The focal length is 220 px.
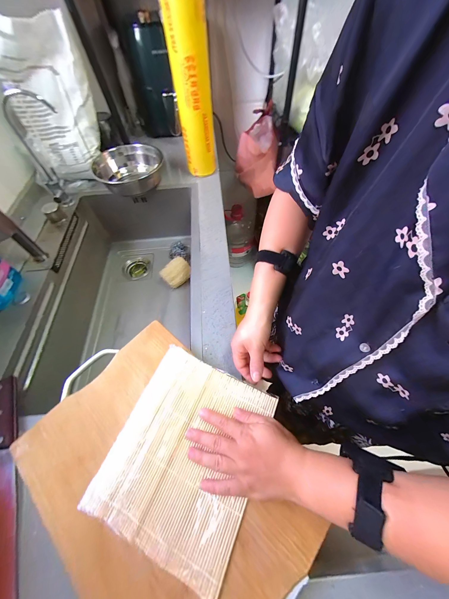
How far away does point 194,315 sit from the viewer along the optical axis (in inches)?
18.31

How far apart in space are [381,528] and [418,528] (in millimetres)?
29

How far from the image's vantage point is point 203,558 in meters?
0.260

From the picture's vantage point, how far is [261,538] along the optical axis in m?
0.268

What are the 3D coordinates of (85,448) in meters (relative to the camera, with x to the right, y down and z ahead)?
(-0.207, 0.222, 0.327)

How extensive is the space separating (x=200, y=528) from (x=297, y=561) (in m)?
0.119

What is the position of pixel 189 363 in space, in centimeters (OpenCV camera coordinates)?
(-6.1, 11.0, 37.9)

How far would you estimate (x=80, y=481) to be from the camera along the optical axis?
0.306 meters

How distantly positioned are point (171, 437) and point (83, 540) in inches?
5.75

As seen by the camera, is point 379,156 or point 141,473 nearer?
point 379,156

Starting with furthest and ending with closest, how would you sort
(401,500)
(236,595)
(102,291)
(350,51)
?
(102,291) → (236,595) → (401,500) → (350,51)

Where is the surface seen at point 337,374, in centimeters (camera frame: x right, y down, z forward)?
(14.3, 9.6, 27.8)

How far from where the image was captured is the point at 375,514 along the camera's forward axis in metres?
0.203

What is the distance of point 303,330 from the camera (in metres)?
0.302

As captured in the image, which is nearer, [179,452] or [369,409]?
[369,409]

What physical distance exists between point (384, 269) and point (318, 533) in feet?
1.063

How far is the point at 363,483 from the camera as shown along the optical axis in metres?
0.224

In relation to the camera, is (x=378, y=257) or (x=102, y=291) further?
(x=102, y=291)

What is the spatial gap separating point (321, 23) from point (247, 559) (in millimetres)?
1112

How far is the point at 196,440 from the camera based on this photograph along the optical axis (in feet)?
1.034

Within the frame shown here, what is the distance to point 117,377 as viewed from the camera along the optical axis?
14.81 inches

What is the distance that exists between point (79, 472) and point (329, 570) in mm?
363

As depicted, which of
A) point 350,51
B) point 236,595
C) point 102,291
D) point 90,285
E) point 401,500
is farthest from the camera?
point 90,285
